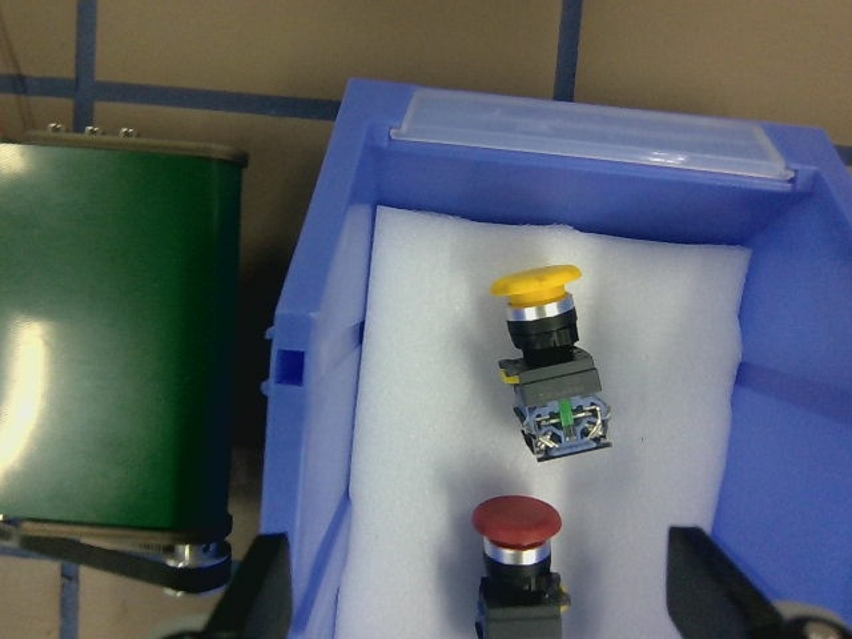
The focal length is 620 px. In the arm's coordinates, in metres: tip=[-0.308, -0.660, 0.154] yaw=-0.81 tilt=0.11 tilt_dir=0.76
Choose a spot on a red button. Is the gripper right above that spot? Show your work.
Red button: pixel (519, 522)
Going straight down, the gripper lands at: (455, 442)
Offset right in the image ≈ 0.025 m
Offset up in the image ≈ -0.028 m
Image right, in the arm's axes = (cos(yaw), sin(yaw)) = (cos(-0.81), sin(-0.81)) = (0.689, -0.724)
Image up, in the arm's axes = (-sin(yaw), cos(yaw)) = (0.724, 0.689)
Move = offset right × image right + offset up × image up = 0.025 × (0.689, -0.724) + (-0.028) × (0.724, 0.689) = (-0.003, -0.037) m
New position = tip + move = (-0.308, -0.660) + (-0.003, -0.037) = (-0.311, -0.697) m
Distance to move = √((-0.003)² + (-0.037)²) = 0.037 m
Lined up (within 0.02 m)? 0.037 ≥ 0.02, so no
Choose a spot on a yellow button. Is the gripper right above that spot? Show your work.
Yellow button: pixel (534, 286)
Going straight down, the gripper lands at: (455, 442)
Offset right in the image ≈ 0.032 m
Offset up in the image ≈ 0.070 m
Image right, in the arm's axes = (cos(yaw), sin(yaw)) = (cos(-0.81), sin(-0.81)) = (0.689, -0.724)
Image up, in the arm's axes = (-sin(yaw), cos(yaw)) = (0.724, 0.689)
Move = offset right × image right + offset up × image up = 0.032 × (0.689, -0.724) + 0.070 × (0.724, 0.689) = (0.073, 0.025) m
New position = tip + move = (-0.308, -0.660) + (0.073, 0.025) = (-0.235, -0.635) m
Distance to move = √(0.073² + 0.025²) = 0.077 m
Lined up (within 0.02 m)? 0.077 ≥ 0.02, so no
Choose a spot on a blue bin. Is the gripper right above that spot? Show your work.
Blue bin: pixel (786, 498)
Going straight down, the gripper lands at: (455, 442)
Offset right in the image ≈ 0.128 m
Offset up in the image ≈ -0.015 m
Image right, in the arm's axes = (cos(yaw), sin(yaw)) = (cos(-0.81), sin(-0.81)) = (0.689, -0.724)
Image up, in the arm's axes = (-sin(yaw), cos(yaw)) = (0.724, 0.689)
Move = offset right × image right + offset up × image up = 0.128 × (0.689, -0.724) + (-0.015) × (0.724, 0.689) = (0.077, -0.103) m
New position = tip + move = (-0.308, -0.660) + (0.077, -0.103) = (-0.231, -0.763) m
Distance to move = √(0.077² + (-0.103)²) = 0.129 m
Lined up (within 0.02 m)? 0.129 ≥ 0.02, so no
